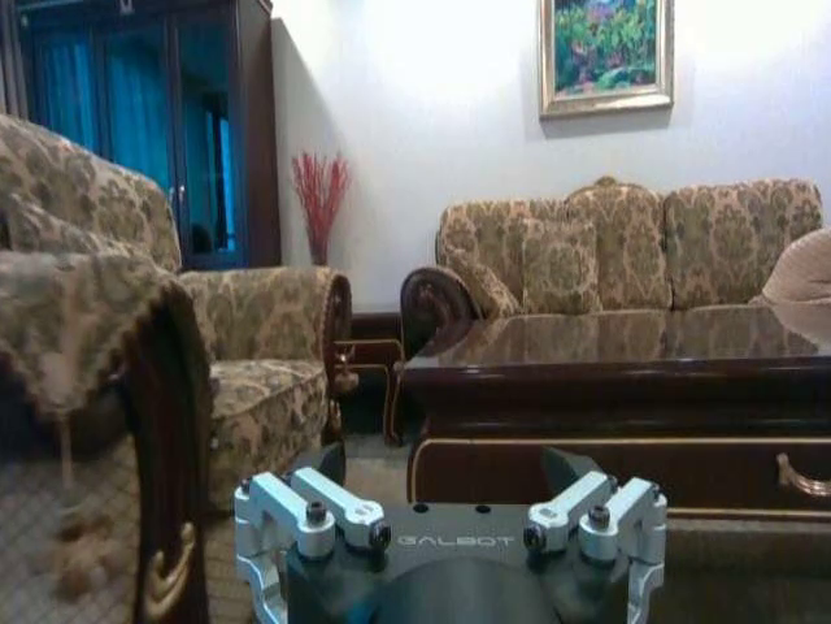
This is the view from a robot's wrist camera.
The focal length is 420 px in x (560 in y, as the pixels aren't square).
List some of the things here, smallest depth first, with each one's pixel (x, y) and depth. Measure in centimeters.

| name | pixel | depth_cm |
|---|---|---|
| floral armchair | [136, 394] | 63.5 |
| patterned cushion | [266, 412] | 96.3 |
| patterned cushion | [29, 228] | 104.2 |
| patterned cushion | [78, 187] | 122.7 |
| patterned cushion | [272, 312] | 142.7 |
| patterned cushion | [491, 295] | 196.6 |
| dark wood side table | [375, 343] | 202.1 |
| patterned cushion | [725, 242] | 223.9 |
| patterned cushion | [558, 256] | 224.5 |
| floral sofa | [609, 245] | 236.4 |
| patterned cushion | [629, 220] | 236.8 |
| patterned cushion | [491, 233] | 244.5 |
| framed painting | [597, 56] | 260.9 |
| dark wood cabinet | [179, 94] | 261.6 |
| red dried branches | [321, 186] | 277.3 |

